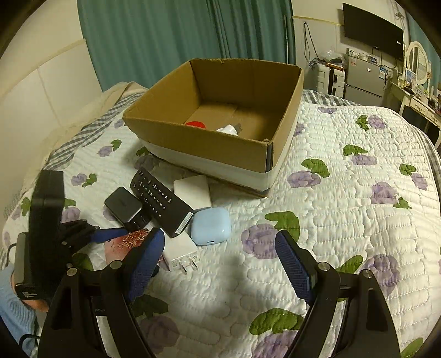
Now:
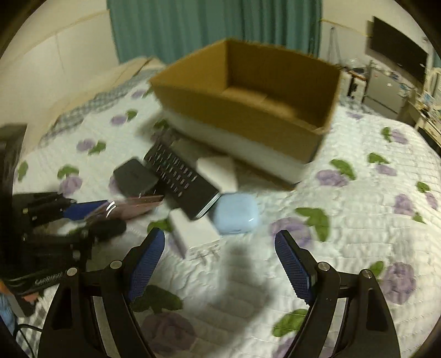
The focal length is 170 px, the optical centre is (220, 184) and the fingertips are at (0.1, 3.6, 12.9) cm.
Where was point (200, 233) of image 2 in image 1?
[180, 247]
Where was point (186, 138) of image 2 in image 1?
[165, 162]
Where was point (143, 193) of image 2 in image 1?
[132, 217]
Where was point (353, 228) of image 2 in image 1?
[325, 225]
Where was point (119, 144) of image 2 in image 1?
[108, 174]
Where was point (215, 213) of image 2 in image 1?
[192, 229]
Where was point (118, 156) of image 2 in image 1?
[108, 185]
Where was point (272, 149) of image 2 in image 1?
[233, 166]
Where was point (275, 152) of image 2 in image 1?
[236, 168]
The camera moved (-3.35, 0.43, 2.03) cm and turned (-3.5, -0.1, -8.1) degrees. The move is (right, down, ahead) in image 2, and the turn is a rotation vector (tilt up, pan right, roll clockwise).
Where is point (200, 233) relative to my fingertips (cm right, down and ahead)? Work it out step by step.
Match in image 1: (180, 247)
Lens distortion: too large to triangulate
Depth by eye ≈ 15.7 cm
Right of the camera ≈ -1.9 cm
Down from the camera ≈ 4.7 cm
From the fingertips = (right, down, depth) − fingertips = (-1.9, 4.7, 15.7) − (0.1, 3.6, 12.9) = (-2.0, 1.1, 2.8) cm
Would the fingertips close on that exact spot? no
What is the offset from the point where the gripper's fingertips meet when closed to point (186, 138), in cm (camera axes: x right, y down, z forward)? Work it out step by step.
Match in image 1: (165, 162)
Lens distortion: too large to triangulate
Depth by eye ≈ 26.9 cm
Right of the camera ≈ -5.6 cm
Down from the camera ≈ -7.7 cm
From the fingertips = (right, down, depth) − fingertips = (-5.6, -7.7, 26.9) − (0.1, 3.6, 12.9) = (-5.7, -11.3, 14.0) cm
Would the fingertips close on that exact spot? no
